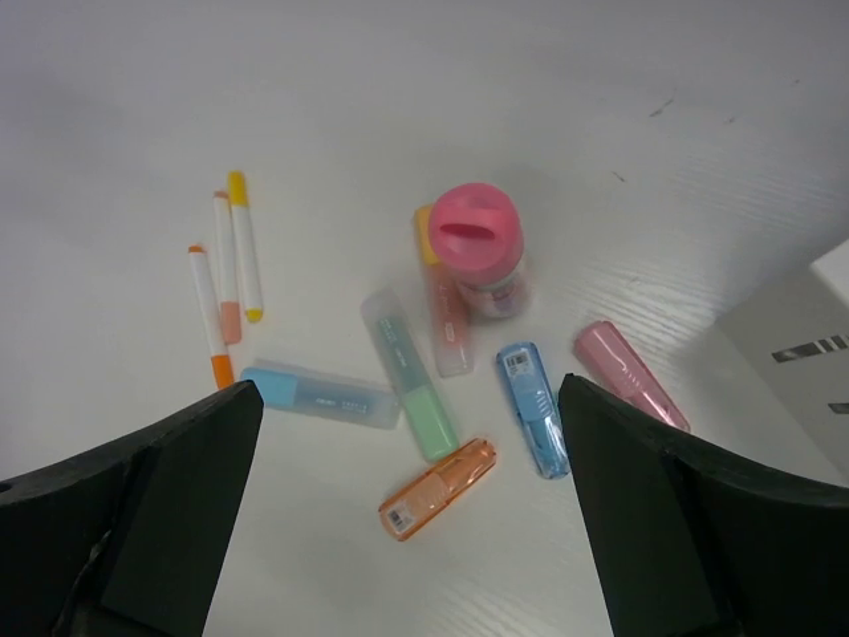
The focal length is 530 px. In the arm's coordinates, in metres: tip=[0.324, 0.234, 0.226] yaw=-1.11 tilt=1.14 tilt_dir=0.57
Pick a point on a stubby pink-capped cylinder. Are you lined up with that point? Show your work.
Stubby pink-capped cylinder: pixel (474, 246)
Spot straight below the gripper: (494, 426)
Offset right in the image ≈ 0.010 m, ignoring height (the point only appears left of the landing spot because of the viewpoint)
Offset up in the image ≈ 0.070 m
Image right, in the arm's axes = (cos(yaw), sin(yaw)) = (cos(-1.11), sin(-1.11)) = (0.445, -0.896)
Image up, in the arm's axes = (-sin(yaw), cos(yaw)) = (0.896, 0.445)
Move = offset right × image right + offset up × image up = 0.010 × (0.445, -0.896) + 0.070 × (0.896, 0.445) = (0.067, 0.022) m
New position = tip + move = (0.324, 0.234) + (0.067, 0.022) = (0.391, 0.256) m
Distance to move = √(0.067² + 0.022²) = 0.071 m
Lined up (within 0.02 m)? 0.071 ≥ 0.02, so no
